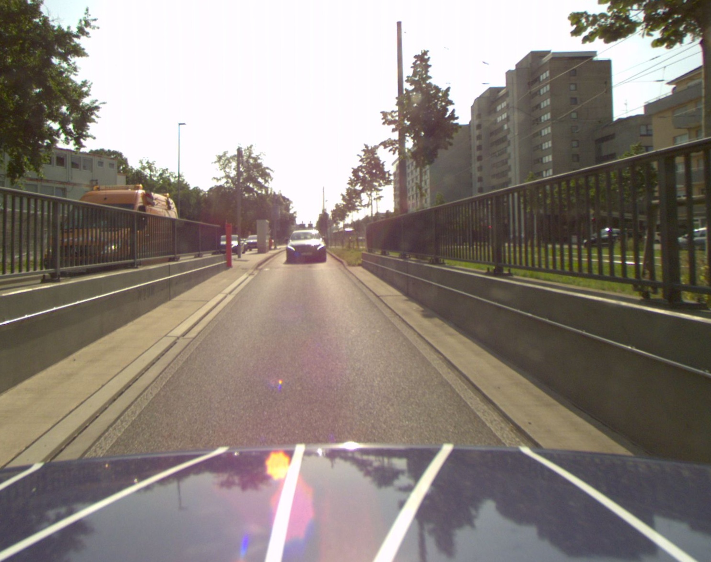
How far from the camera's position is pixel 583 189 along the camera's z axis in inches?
146

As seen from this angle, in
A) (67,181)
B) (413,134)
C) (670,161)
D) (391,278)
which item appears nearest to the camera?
(391,278)

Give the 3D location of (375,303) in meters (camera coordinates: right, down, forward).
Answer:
(0.35, 0.43, 9.15)

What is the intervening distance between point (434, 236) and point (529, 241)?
3.04 m

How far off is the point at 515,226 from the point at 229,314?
5467mm

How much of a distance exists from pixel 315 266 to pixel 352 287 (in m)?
6.44

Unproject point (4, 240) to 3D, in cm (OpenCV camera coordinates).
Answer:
(-352, -39, 396)

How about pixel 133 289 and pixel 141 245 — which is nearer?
pixel 133 289

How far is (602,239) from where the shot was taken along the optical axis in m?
3.58

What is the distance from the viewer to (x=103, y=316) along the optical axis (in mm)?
5764

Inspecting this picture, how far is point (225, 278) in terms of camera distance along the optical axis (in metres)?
13.6

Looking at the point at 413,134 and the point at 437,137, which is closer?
the point at 437,137

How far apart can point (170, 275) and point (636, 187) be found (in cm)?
807

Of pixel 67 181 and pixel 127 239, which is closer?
pixel 127 239

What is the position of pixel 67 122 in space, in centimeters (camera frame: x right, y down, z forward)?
(-1734, -943, 2346)

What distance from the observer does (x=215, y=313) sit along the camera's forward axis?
28.2 feet

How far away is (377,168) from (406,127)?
10066 millimetres

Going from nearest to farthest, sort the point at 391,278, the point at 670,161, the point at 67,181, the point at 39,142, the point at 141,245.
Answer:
the point at 141,245
the point at 391,278
the point at 39,142
the point at 67,181
the point at 670,161

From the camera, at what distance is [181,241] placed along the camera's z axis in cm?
1031

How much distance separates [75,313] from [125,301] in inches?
57.4

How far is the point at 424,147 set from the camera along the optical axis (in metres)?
13.7

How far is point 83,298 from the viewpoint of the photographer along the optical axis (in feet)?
17.1

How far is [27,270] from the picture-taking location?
4352 millimetres
